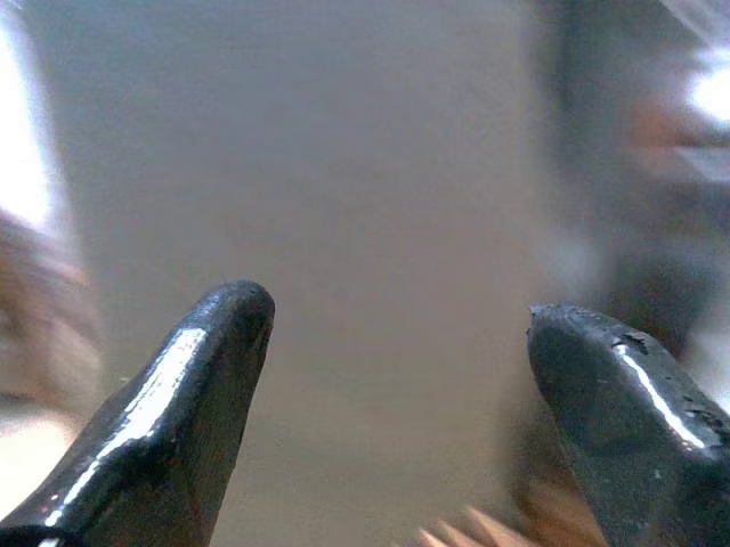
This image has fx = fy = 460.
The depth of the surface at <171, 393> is 6.2 centimetres.
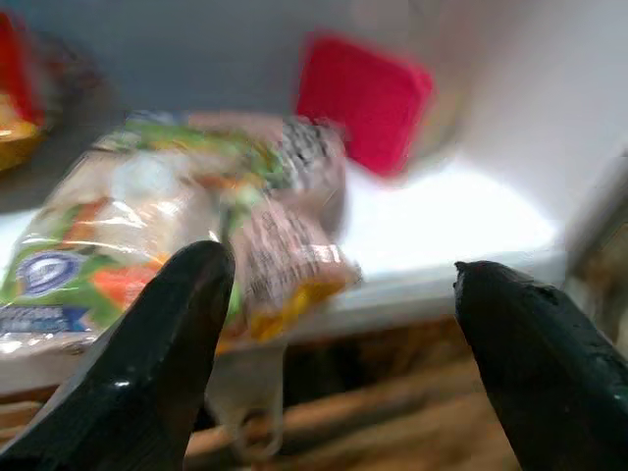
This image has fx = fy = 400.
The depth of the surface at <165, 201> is 14.5 centimetres.
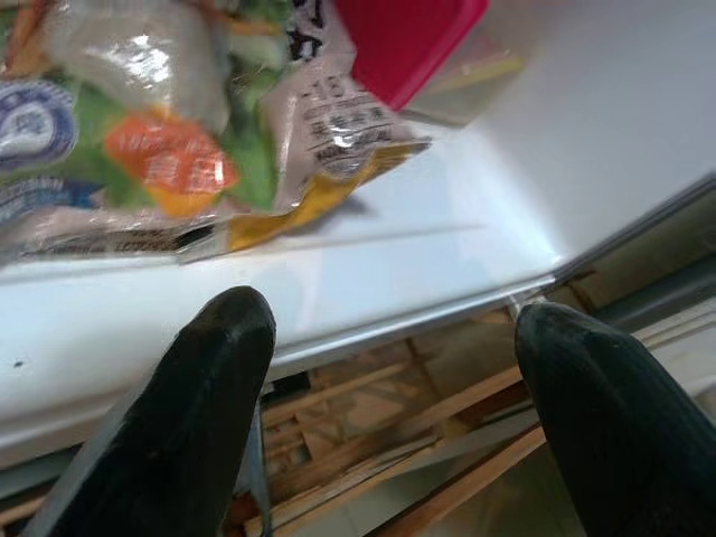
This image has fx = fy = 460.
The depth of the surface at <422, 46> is 16.3 centimetres.
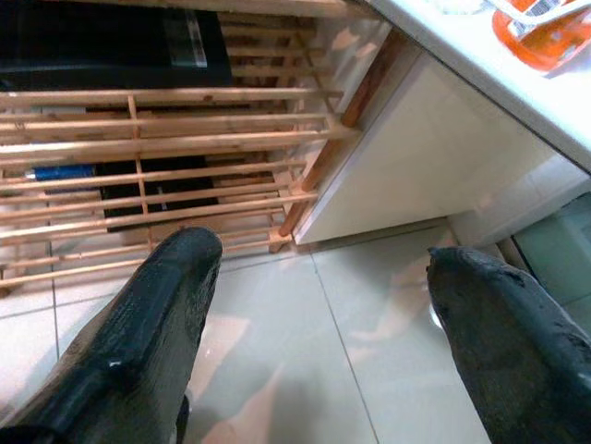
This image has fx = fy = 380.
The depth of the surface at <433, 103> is 45.7 centimetres.
